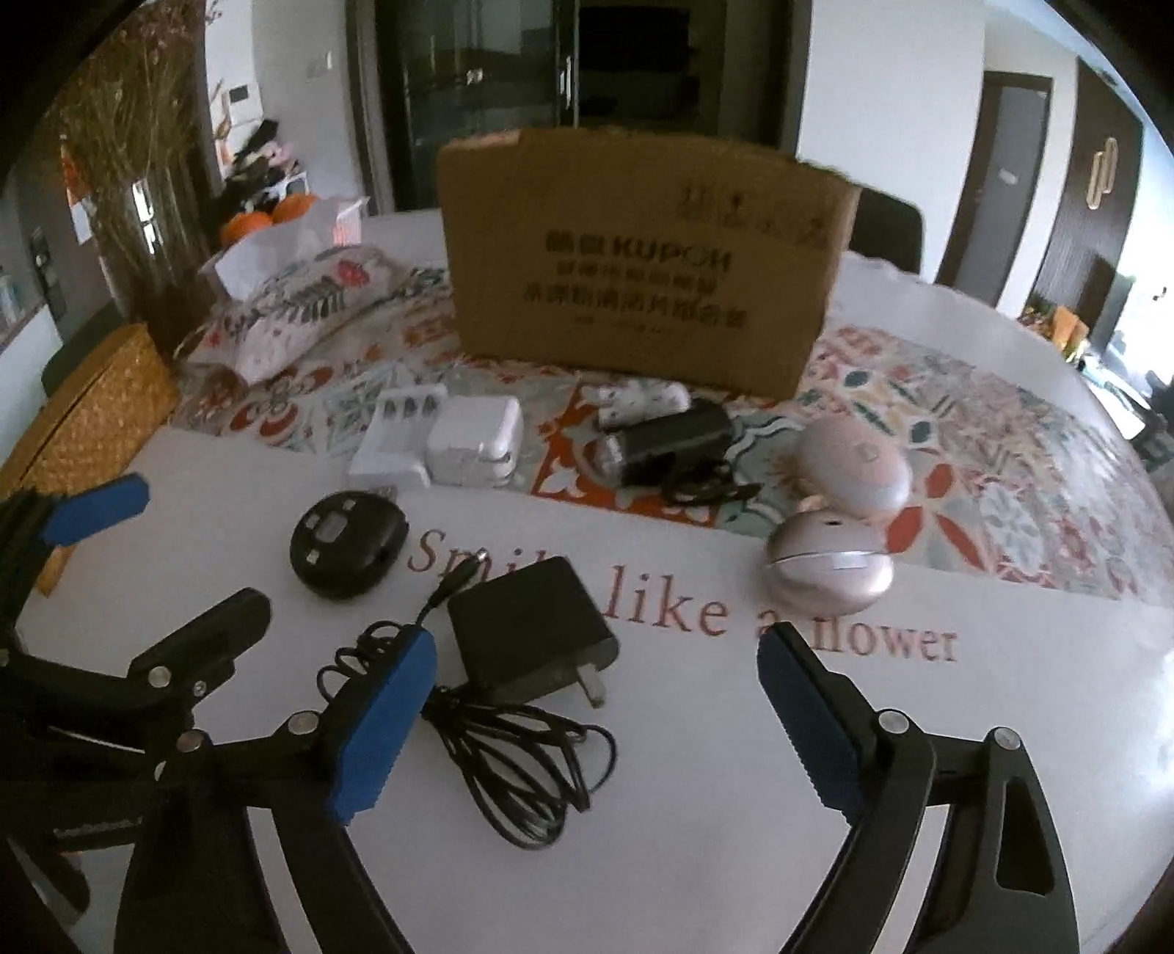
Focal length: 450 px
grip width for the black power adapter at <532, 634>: 5.1 cm.
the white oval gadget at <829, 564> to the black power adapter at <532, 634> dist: 11.9 cm.
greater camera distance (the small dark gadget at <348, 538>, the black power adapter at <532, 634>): The small dark gadget.
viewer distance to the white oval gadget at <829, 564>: 16.5 cm.
